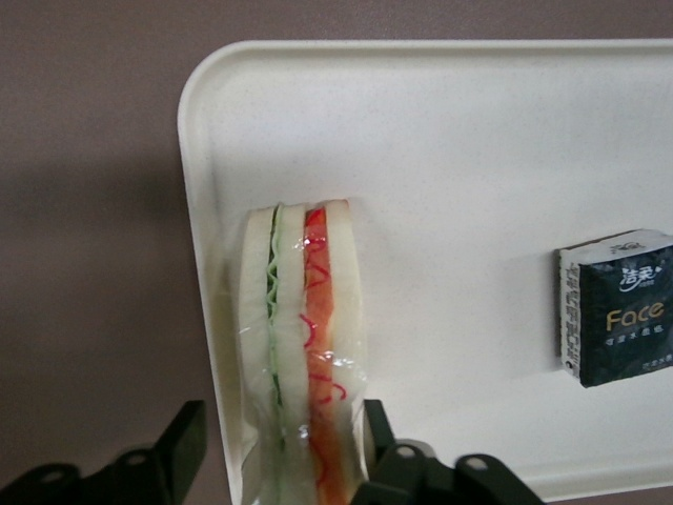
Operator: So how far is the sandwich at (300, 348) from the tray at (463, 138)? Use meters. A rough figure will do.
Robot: 0.13 meters
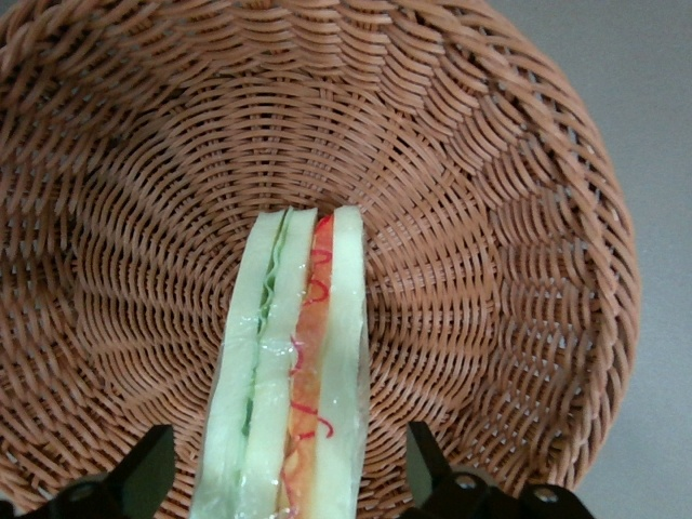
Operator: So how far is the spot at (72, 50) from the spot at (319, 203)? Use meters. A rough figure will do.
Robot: 0.11 meters
